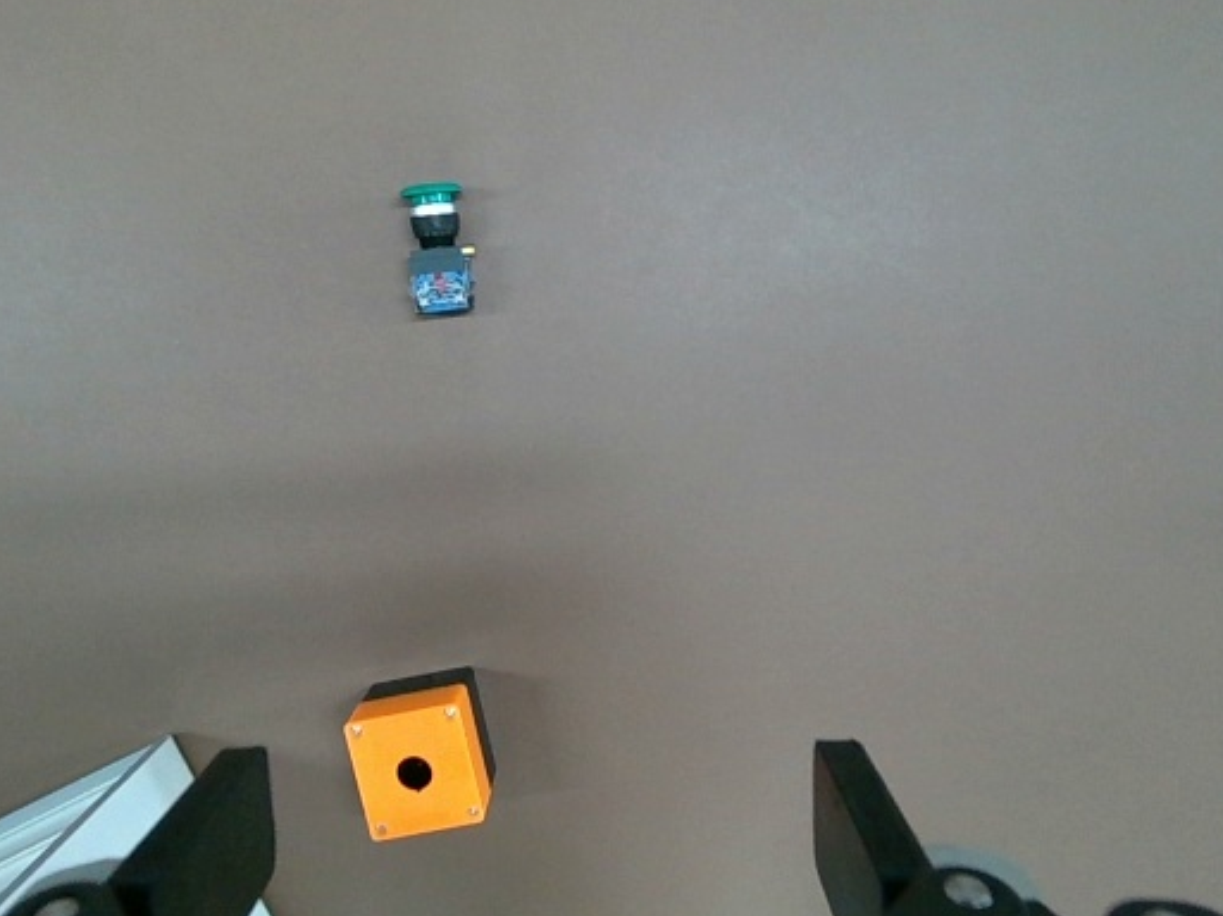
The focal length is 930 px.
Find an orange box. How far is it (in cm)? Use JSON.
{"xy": [416, 740], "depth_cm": 55.8}
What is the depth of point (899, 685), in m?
0.618
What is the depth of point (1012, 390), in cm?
59.5
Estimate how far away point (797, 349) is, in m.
0.593
